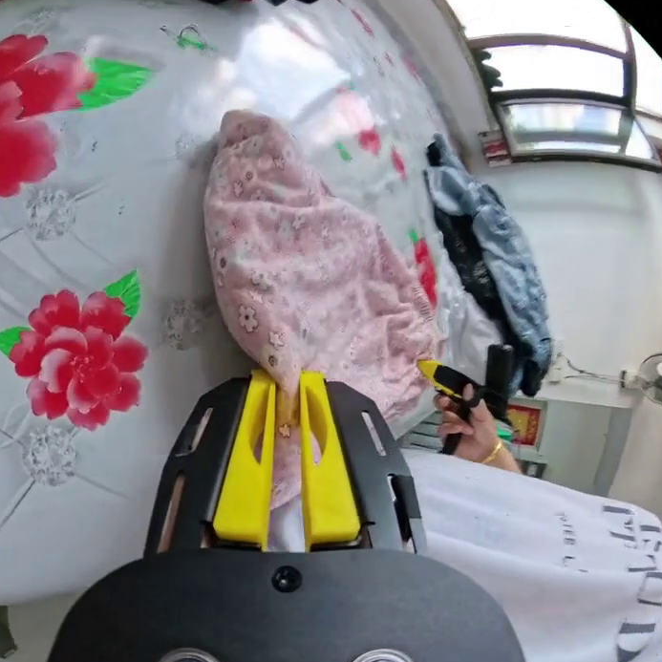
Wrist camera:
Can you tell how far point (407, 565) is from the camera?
That's 1.7 in.
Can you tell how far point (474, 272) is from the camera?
That's 33.0 in.
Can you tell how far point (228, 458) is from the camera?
That's 2.8 in.
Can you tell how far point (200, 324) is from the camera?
That's 6.8 in.
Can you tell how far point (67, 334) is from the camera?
That's 3.9 in.
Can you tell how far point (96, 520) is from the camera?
That's 3.6 in.
